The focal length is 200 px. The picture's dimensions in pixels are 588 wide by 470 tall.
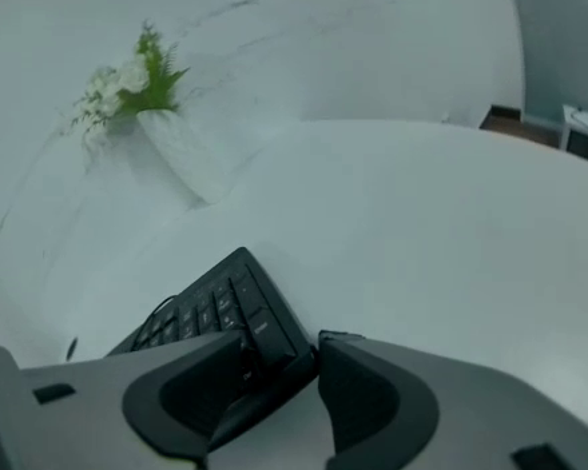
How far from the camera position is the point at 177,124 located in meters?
0.28

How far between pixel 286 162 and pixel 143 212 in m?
0.33

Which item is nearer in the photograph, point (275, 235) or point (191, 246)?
point (275, 235)

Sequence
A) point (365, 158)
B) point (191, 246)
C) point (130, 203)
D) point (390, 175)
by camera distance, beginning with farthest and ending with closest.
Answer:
point (130, 203) > point (191, 246) > point (365, 158) > point (390, 175)

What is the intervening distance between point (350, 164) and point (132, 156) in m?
0.41

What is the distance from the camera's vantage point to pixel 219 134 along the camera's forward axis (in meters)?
0.40

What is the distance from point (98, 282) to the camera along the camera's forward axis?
1.209ft

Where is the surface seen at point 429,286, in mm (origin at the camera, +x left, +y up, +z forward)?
(-93, -35, 123)

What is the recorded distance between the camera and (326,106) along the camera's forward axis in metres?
0.50

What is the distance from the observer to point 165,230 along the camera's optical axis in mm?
410

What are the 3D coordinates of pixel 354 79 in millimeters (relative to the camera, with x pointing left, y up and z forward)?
(-187, 461, 506)

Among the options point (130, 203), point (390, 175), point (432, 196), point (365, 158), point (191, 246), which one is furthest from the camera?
point (130, 203)

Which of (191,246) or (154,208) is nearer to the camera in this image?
(191,246)

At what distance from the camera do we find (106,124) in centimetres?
26.6

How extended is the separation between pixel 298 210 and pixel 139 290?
322 mm

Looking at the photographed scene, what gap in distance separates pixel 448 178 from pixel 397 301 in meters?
0.14

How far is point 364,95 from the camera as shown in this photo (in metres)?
0.55

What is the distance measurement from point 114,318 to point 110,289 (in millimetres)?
131

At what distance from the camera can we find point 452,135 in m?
0.20

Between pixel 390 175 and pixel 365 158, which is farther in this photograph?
pixel 365 158

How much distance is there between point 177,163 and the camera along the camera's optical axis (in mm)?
307

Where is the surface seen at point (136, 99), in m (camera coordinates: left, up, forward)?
(0.233, 0.208, 0.219)

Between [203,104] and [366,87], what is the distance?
49.1 cm
